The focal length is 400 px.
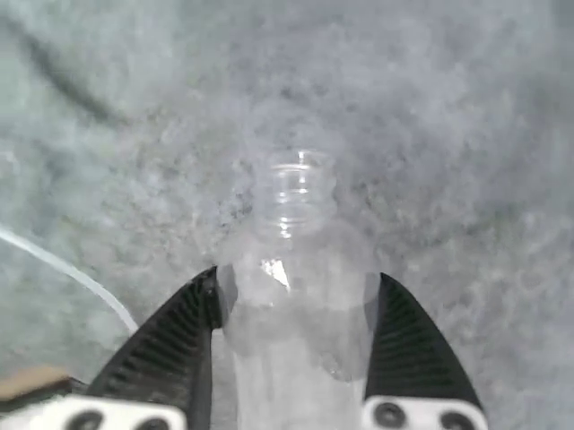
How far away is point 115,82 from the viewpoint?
12.6cm

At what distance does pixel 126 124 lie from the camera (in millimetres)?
130

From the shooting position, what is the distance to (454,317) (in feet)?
0.524

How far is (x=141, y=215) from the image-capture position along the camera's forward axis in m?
0.143

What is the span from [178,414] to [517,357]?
149mm

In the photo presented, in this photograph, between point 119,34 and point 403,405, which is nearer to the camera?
point 403,405

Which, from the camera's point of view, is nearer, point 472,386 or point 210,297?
point 472,386

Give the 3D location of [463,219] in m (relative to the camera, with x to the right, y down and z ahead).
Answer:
(0.059, 0.002, 0.144)

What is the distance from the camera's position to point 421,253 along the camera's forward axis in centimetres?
14.9

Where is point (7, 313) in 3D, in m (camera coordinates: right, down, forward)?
(-0.114, 0.039, 0.159)

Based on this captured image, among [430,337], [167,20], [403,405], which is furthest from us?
[167,20]

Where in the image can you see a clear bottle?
(296, 206)

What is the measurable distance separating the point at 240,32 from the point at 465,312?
0.426 ft

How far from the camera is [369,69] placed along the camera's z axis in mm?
125

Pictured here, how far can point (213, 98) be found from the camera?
12.7 cm

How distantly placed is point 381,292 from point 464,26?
8.3cm

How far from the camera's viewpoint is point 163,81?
0.125 metres

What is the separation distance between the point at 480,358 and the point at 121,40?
6.93 inches
